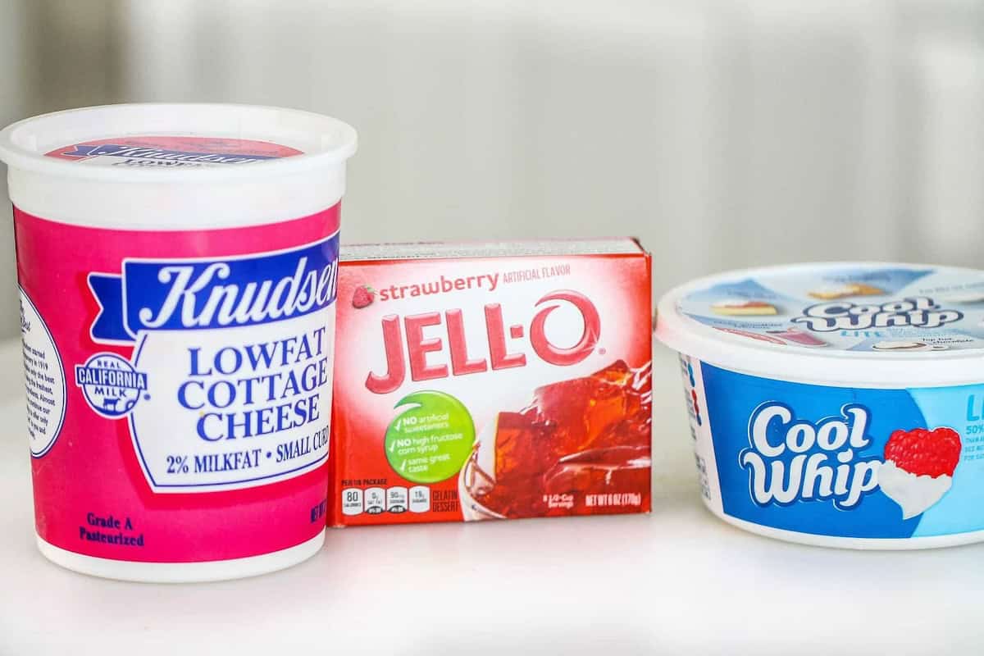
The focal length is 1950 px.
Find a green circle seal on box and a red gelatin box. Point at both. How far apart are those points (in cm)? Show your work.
Green circle seal on box: pixel (429, 437), depth ≈ 65.0 cm
Red gelatin box: pixel (491, 383), depth ≈ 65.0 cm
Gap in the image plane ≈ 2.7 cm
Depth gap = 65.0 - 65.0 = 0.0 cm
Distance = sqrt(gap in the image plane^2 + depth gap^2) = sqrt(2.7^2 + 0.0^2) = 2.7 cm
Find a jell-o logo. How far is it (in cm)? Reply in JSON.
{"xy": [493, 344], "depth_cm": 64.8}
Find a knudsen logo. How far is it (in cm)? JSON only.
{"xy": [212, 292], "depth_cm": 58.8}
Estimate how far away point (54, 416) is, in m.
0.61
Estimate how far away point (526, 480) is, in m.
0.66
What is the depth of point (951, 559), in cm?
63.8
